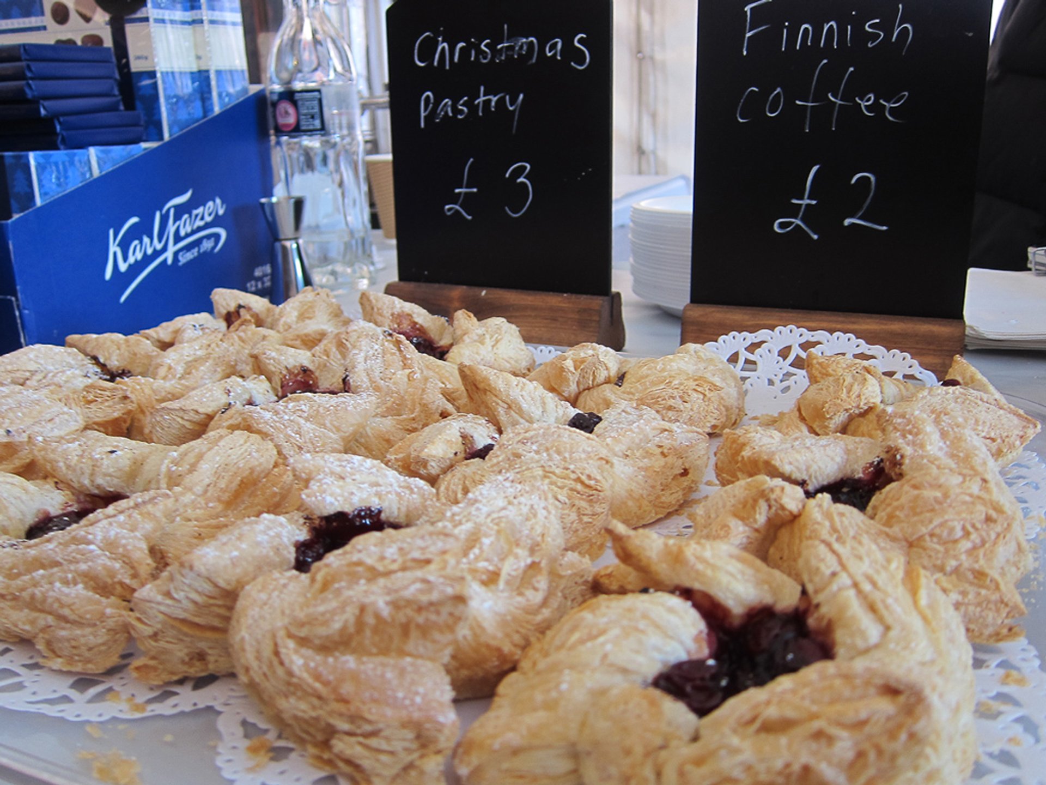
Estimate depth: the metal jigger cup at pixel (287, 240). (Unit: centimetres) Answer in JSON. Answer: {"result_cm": 93.5}
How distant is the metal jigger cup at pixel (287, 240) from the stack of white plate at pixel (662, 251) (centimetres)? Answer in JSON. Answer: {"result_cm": 27.6}
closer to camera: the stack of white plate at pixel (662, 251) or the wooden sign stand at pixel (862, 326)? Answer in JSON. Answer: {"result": "wooden sign stand"}
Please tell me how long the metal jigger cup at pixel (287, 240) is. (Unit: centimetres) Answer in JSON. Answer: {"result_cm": 7.1}
